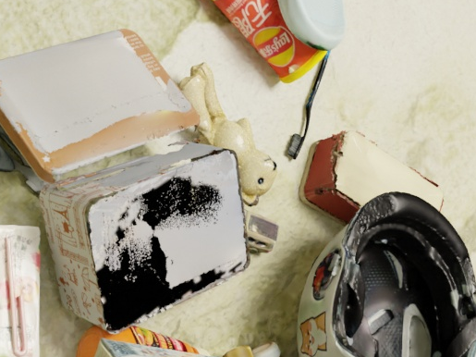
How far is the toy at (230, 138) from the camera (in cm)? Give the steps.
Edge pixels: (186, 77), (267, 192)
Physical size ≈ 14.7 cm
Size in pixels = √((267 − 186)² + (192 − 77)²) = 141 px
Focal length ≈ 850 px
Distance from the camera = focal length × physical size ÷ size in pixels = 850 × 14.7 ÷ 141 = 88.6 cm
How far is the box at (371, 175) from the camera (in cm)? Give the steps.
Edge pixels: (321, 139), (440, 210)
Physical size ≈ 16.2 cm
Size in pixels = √((440 − 321)² + (210 − 139)²) = 139 px
Distance from the camera = focal length × physical size ÷ size in pixels = 850 × 16.2 ÷ 139 = 99.1 cm
